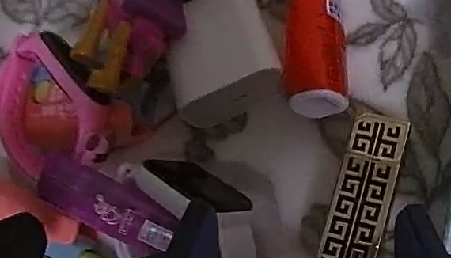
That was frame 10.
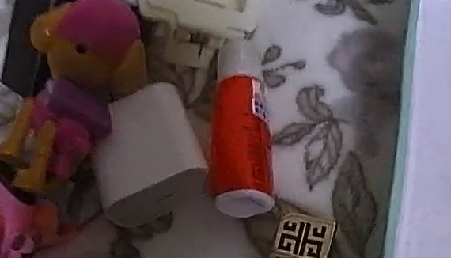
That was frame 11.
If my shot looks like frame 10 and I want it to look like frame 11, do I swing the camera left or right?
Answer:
Right.
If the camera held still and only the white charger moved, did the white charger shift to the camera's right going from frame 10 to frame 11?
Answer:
No.
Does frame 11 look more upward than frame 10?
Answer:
Yes.
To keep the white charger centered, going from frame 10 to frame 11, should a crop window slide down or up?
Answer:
Down.
